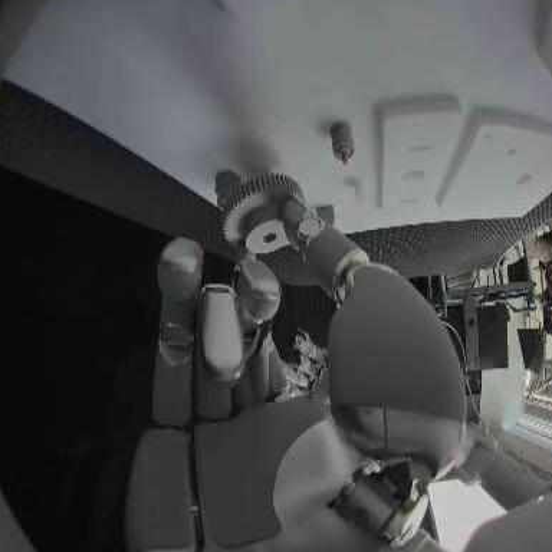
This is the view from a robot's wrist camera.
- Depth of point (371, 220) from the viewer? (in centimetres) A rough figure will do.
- 21 cm
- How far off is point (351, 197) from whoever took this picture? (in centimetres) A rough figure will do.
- 18 cm
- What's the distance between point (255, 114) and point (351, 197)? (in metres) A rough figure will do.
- 0.12 m
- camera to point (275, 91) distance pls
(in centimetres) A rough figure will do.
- 9 cm
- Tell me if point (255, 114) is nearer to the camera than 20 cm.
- Yes
